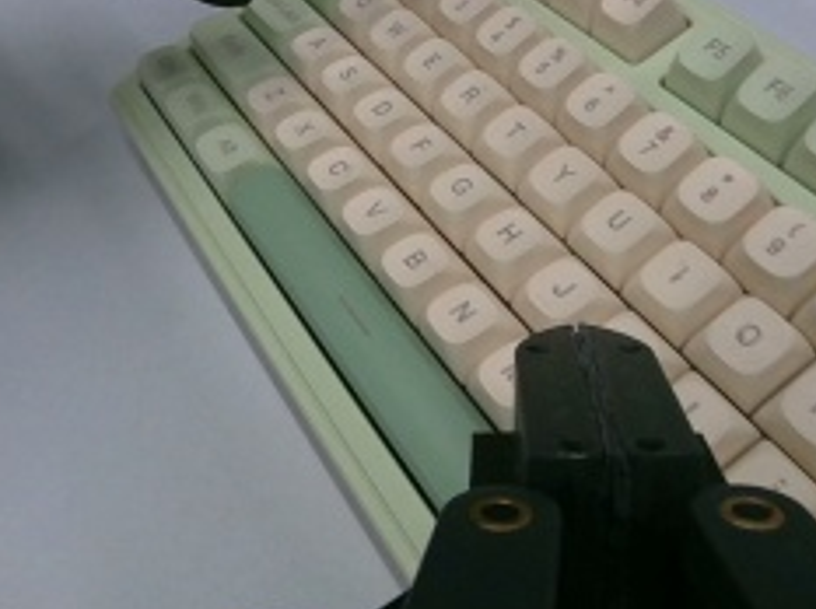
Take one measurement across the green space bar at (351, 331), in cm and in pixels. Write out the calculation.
True size ≈ 1.6 cm
Edge pixels: (327, 349), (390, 305)
Size in the image = sqrt((390 - 327)^2 + (349 - 305)^2) = 77 px
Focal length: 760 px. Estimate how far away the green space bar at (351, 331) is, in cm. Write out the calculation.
Distance from the camera = focal length * true size / size in the image = 760 * 1.6 / 77 = 15.8 cm
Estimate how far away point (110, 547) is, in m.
0.177
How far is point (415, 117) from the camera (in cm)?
19.3
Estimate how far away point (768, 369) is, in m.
0.138
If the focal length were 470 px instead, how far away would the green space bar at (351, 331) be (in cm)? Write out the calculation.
Distance from the camera = focal length * true size / size in the image = 470 * 1.6 / 77 = 9.8 cm
